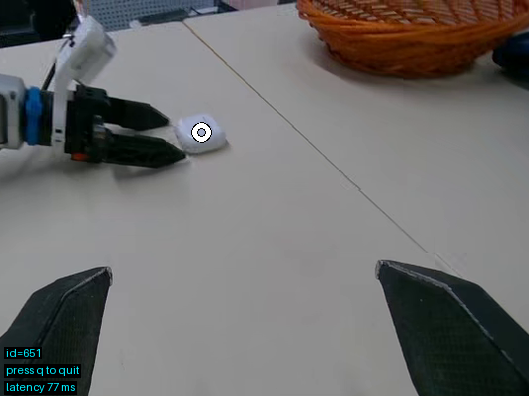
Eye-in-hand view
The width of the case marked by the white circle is 1.8 inches.
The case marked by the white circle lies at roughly 15.4 inches from the camera.
